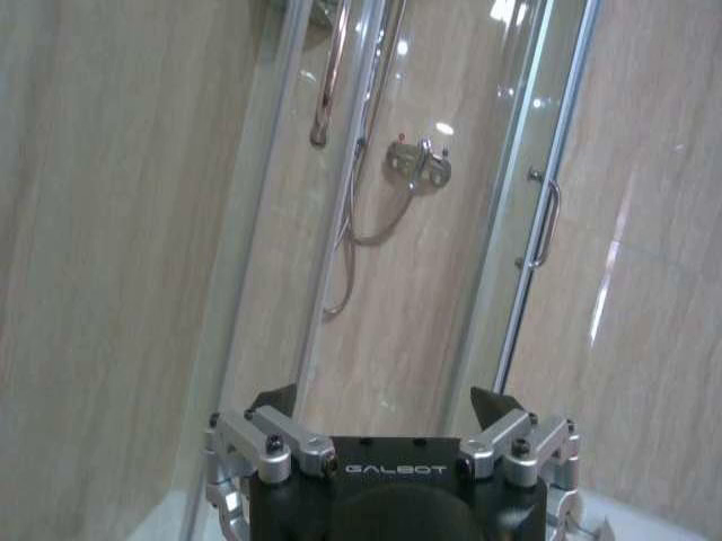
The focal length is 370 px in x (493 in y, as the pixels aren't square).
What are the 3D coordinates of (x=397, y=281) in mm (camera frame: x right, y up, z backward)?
(73, -14, -833)

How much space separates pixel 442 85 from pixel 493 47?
12.7 centimetres

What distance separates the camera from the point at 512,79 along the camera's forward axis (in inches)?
31.50

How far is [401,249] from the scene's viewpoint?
2.719ft

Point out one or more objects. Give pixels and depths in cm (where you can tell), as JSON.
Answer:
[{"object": "mixer tap", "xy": [419, 165], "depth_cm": 79.6}, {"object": "door handle", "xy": [554, 215]}]

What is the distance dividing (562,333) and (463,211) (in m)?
0.327

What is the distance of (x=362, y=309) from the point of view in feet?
2.745

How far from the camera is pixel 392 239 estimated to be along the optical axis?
82.8 centimetres

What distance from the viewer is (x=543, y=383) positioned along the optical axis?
871 millimetres

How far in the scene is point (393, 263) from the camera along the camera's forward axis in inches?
32.71

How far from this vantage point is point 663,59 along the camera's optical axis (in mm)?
827

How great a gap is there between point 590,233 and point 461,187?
32.4 centimetres

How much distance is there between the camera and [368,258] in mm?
832

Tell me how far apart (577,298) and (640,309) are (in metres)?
0.156

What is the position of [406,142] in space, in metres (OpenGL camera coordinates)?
(0.091, 0.216, -0.808)
